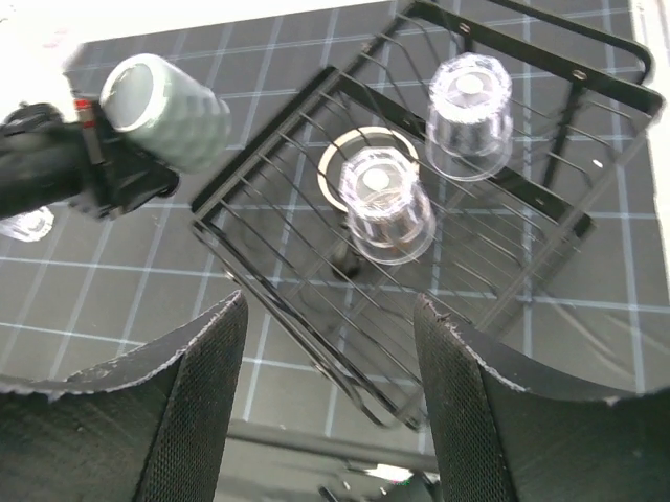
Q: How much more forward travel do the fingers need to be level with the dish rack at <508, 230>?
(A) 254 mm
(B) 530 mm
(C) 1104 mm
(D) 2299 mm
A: A
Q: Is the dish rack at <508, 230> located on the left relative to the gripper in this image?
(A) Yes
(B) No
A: B
